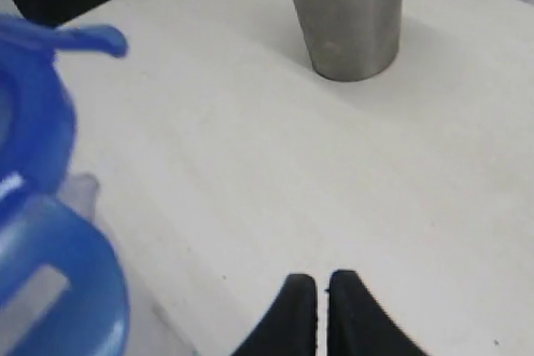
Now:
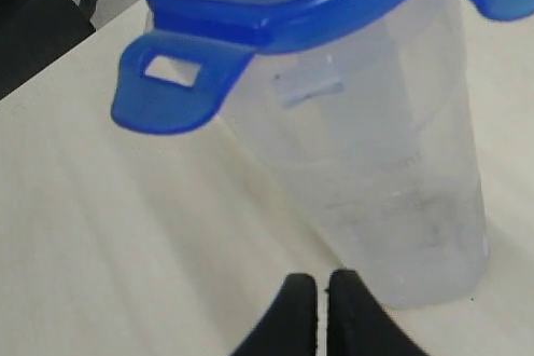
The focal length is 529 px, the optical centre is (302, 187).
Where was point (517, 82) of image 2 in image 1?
[306, 252]
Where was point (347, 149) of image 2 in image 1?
out of view
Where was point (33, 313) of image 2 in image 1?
out of view
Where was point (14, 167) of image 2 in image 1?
out of view
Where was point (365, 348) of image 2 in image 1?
on the gripper
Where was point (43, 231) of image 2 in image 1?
out of view
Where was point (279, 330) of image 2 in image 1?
on the gripper
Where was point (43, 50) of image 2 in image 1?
out of view
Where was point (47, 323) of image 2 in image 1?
out of view
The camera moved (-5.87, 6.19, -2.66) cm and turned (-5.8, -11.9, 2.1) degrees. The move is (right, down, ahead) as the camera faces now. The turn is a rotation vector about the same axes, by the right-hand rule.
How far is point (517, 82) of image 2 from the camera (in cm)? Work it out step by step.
Match in image 1: (306, 252)
Lens distortion: small
With the camera's turn undone = (306, 252) rotated by (5.8, 11.9, -2.1) degrees = (419, 197)
Parallax in y = 197 - 82 = 115 px
Pixels from centre = 197 - 187 = 10 px
Depth = (focal length * move down - pixels from centre * move ahead) / parallax = (529 * 6.19 - 10 * (-2.66)) / 115 = (3274.51 - (-26.6)) / 115 = 3301.11 / 115 = 28.7 cm
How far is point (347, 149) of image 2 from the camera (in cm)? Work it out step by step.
Match in image 1: out of view, so can't triangulate
Depth by eye ≈ 14.1 cm
